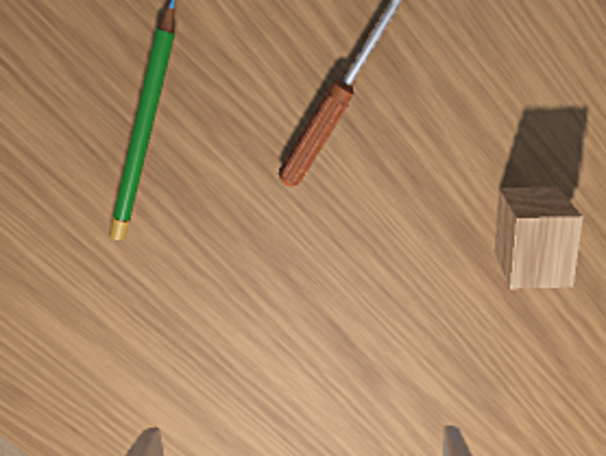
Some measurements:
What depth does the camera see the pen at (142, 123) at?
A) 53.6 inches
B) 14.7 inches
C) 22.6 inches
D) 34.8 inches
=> B)
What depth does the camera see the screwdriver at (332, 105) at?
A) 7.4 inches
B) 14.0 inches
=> B)
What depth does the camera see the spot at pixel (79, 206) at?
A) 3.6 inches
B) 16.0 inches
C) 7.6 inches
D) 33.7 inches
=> B)
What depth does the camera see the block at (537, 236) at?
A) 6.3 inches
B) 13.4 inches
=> B)
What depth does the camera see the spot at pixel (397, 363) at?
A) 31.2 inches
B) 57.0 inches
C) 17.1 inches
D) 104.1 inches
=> C)
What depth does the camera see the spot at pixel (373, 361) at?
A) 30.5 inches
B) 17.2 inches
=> B)
